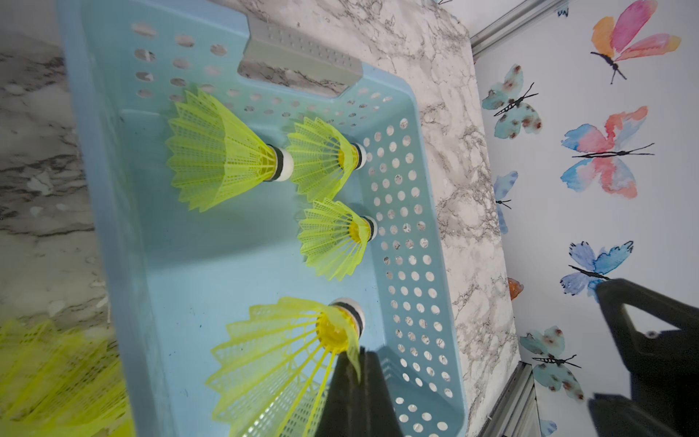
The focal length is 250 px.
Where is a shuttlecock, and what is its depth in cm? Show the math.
Location: (222, 161)
Edge pixels: (187, 201), (244, 124)
Apparent span = √((244 - 187)² + (201 - 124)²) = 96 px
Real span ≈ 5.9 cm
Distance from the camera = focal length · real span / apparent span = 250 · 5.9 / 96 = 15.4 cm
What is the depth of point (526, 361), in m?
0.603
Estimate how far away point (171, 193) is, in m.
0.160
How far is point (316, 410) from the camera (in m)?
0.138
